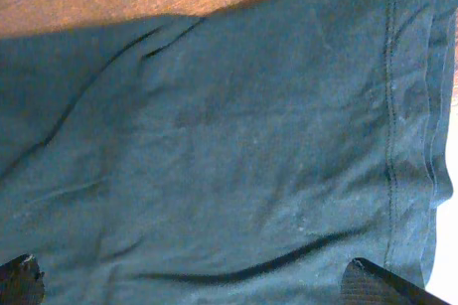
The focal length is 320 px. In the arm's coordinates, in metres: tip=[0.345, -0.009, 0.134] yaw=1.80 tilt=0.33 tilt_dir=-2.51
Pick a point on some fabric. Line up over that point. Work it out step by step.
Fabric: at (196, 155)
Going straight down, the gripper lands at: (218, 178)
Offset right in the picture ≈ -0.017 m
Offset up in the picture ≈ 0.016 m
Picture right, in the arm's axes = (cos(yaw), sin(yaw)) = (cos(1.80), sin(1.80)) = (-0.227, 0.974)
Picture up, in the arm's axes = (-sin(yaw), cos(yaw)) = (-0.974, -0.227)
Move = offset right * picture right + offset up * picture up = -0.017 * (-0.227, 0.974) + 0.016 * (-0.974, -0.227) = (-0.012, -0.020) m
Goal = tip + move = (0.345, -0.009) + (-0.012, -0.020) = (0.333, -0.029) m
Distance to move = sqrt((-0.012)^2 + (-0.020)^2) = 0.023 m
Lined up to begin with (within 0.02 m)? 0.023 >= 0.02, so no
